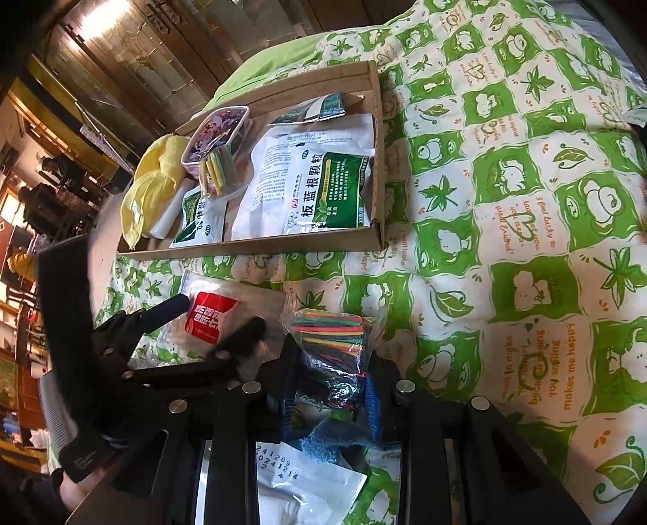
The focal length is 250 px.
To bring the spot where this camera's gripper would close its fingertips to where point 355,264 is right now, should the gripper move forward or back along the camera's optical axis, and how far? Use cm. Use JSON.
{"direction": "forward", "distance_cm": 3.0}

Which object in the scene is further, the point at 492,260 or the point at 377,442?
the point at 492,260

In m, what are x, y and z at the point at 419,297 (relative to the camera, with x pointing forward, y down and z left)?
(0.132, 0.012, -0.051)

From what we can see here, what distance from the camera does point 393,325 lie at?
0.447 feet

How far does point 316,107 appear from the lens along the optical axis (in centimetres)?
18.0

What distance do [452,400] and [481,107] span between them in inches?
7.71

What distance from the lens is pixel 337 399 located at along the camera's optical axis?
0.305ft

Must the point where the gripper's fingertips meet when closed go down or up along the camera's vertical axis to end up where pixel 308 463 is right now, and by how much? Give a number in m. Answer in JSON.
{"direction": "down", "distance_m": 0.054}

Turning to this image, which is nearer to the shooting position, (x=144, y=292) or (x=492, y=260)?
(x=492, y=260)

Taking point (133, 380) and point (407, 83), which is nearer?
point (133, 380)

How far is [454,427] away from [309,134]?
0.728 feet

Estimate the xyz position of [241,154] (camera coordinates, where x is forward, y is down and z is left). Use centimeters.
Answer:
(23.6, -13.3, 9.4)

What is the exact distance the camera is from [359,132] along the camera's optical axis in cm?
18.7

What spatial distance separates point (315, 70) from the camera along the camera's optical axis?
201 millimetres

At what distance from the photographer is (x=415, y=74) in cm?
16.7

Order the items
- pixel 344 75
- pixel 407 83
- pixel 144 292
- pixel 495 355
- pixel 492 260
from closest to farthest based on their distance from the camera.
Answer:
1. pixel 495 355
2. pixel 492 260
3. pixel 407 83
4. pixel 344 75
5. pixel 144 292

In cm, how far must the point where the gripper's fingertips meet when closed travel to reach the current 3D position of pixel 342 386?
3.8

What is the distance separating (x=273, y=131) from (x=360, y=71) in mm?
115

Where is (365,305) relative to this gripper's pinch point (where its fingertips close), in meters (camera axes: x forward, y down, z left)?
(0.019, -0.019, -0.022)

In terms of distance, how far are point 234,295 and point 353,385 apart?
0.125 m

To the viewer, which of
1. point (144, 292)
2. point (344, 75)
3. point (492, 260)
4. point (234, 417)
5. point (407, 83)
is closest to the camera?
point (234, 417)

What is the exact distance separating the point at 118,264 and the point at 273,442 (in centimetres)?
33.9

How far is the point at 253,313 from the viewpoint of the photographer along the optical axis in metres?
0.172

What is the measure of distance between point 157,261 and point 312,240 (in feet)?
0.659

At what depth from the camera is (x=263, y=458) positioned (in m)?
0.099

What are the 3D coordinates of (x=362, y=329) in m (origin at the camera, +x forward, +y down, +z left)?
(0.097, 0.021, -0.014)

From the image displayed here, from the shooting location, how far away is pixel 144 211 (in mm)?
211
